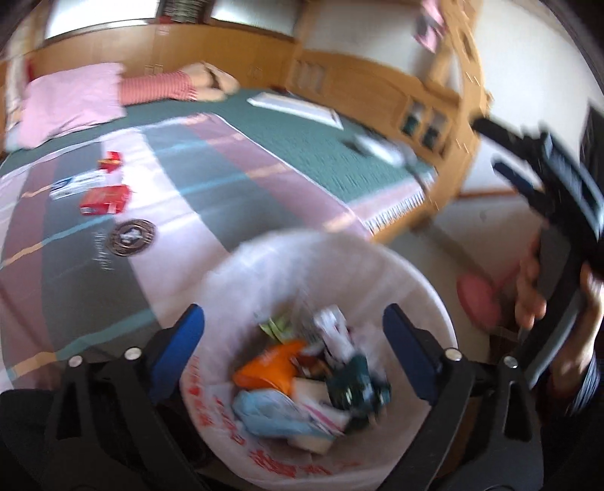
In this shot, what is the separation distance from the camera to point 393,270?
0.267 metres

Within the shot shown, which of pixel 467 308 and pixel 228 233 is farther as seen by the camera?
pixel 467 308

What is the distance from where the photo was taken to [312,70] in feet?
4.584

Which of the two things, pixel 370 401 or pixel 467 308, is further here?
pixel 467 308

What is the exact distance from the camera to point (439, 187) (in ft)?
2.290

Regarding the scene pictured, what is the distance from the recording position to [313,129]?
91.2 centimetres

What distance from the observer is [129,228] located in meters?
0.289

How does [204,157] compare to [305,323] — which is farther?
[204,157]

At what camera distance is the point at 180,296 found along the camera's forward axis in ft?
0.811

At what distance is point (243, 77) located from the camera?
1.370 m

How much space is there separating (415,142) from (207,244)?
1244mm

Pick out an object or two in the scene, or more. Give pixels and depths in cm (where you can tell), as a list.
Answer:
- orange bag (269, 368): 24.5 cm
- dark green wrapper (358, 385): 19.8 cm
- red packet (104, 199): 28.6 cm
- white-and-blue box (77, 183)
- lined bin (426, 302): 23.8 cm
- small red wrapper (110, 160): 35.8 cm

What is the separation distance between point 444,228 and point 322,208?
114.3 cm

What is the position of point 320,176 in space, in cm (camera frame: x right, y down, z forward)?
(6.8, -16.7, 56.8)

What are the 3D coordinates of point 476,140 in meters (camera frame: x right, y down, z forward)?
(0.634, -0.356, 0.559)

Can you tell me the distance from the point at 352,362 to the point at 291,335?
4.42 inches

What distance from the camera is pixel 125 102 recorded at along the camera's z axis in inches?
27.48

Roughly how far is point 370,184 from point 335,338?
0.500 meters
